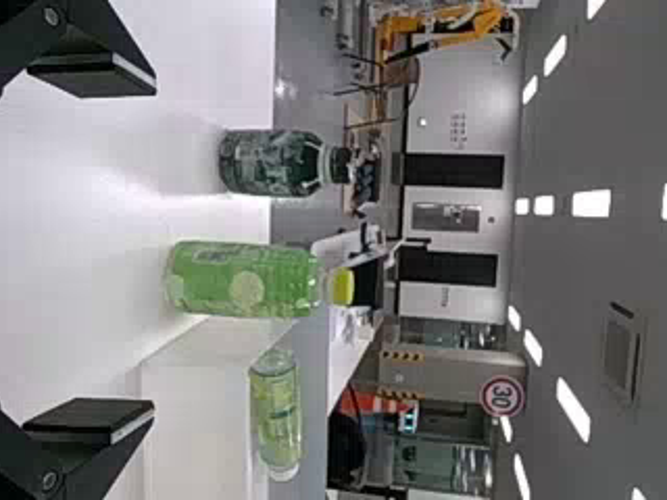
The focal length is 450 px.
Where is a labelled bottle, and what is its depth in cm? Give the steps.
Position in the image: (280, 163)
Edge pixels: (219, 163), (349, 163)
Size in the image = 349 - 219 = 130 px
Physical size ≈ 12.7 cm
Distance from the camera = focal length * physical size / size in the image = 450 * 12.7 / 130 = 44.0 cm
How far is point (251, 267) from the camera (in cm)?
35.6
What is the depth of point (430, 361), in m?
7.420
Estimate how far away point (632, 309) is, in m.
3.782
